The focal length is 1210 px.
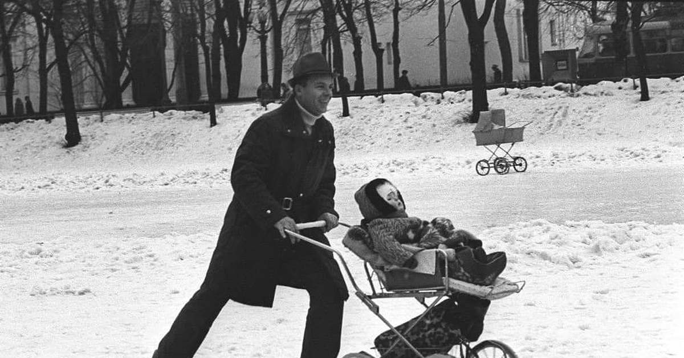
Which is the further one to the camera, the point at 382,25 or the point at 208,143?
the point at 382,25

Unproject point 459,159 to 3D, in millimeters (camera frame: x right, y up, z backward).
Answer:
(2596, 434, -26719)

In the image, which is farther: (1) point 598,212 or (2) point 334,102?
(2) point 334,102

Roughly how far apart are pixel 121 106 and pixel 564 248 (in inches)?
1350

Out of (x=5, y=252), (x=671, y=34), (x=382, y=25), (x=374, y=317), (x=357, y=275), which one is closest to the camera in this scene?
(x=374, y=317)

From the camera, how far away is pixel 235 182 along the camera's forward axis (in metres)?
5.45

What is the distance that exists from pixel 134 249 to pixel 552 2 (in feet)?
87.6

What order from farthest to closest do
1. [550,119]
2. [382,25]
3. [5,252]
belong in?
1. [382,25]
2. [550,119]
3. [5,252]

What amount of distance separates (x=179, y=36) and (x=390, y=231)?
122 ft

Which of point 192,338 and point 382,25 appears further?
point 382,25

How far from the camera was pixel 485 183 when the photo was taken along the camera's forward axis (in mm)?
20906

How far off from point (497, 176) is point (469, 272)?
1811 cm

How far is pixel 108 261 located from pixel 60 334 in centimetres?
377

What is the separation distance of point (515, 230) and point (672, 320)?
13.2 feet

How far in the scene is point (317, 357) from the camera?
533 cm

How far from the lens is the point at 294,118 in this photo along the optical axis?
18.2 ft

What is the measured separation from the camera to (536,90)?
114 ft

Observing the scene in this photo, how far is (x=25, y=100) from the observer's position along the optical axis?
179ft

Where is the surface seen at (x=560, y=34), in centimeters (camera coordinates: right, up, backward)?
(983, 650, -5447)

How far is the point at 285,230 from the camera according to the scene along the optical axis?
5.27 m

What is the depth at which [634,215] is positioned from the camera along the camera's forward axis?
13.6 metres

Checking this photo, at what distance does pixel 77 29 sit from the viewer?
43.9 meters

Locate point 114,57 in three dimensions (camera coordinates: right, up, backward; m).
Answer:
(-8.02, 4.29, -42.69)
